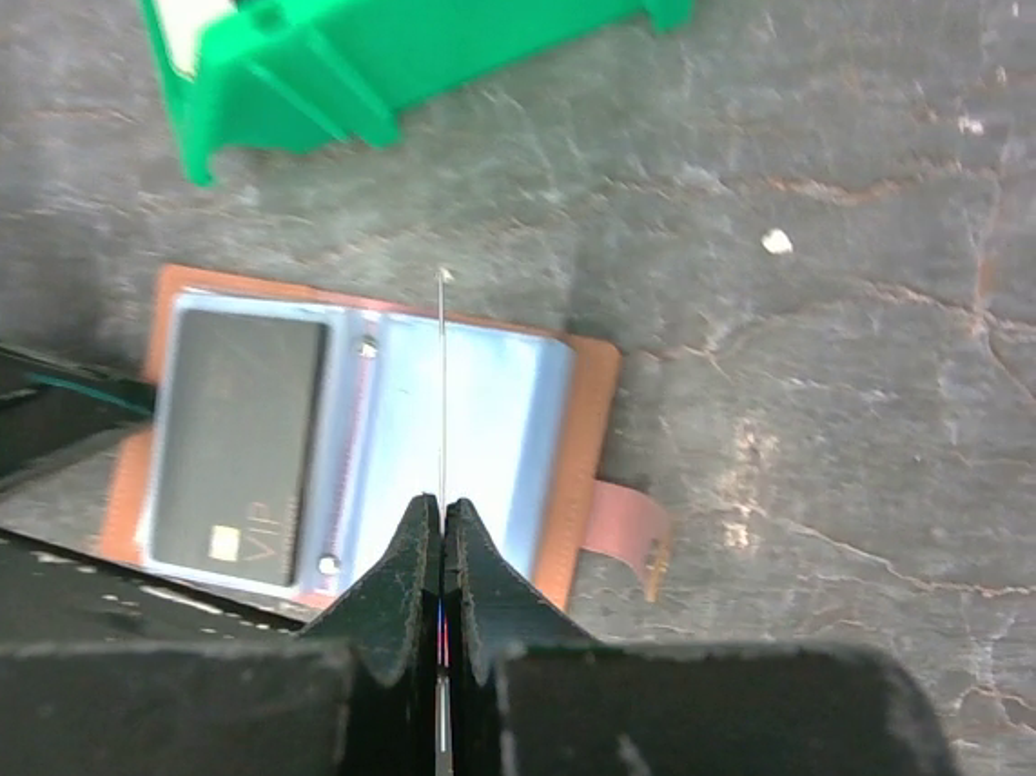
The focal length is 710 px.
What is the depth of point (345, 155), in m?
0.23
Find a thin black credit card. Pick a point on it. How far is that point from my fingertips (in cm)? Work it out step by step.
Where the fingertips would meet: pixel (442, 516), depth ≈ 14.9 cm
Thin black credit card: pixel (234, 430), depth ≈ 23.3 cm
Forward = object depth - fingertip depth = 23.3 - 14.9 = 8.4 cm
Right of the fingertips ≈ -6.9 cm
Down from the fingertips ≈ -1.8 cm
Distance = sqrt(forward^2 + right^2 + down^2) = sqrt(8.4^2 + (-6.9)^2 + (-1.8)^2) = 11.0 cm
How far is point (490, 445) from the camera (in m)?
0.21
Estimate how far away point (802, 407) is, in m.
0.20
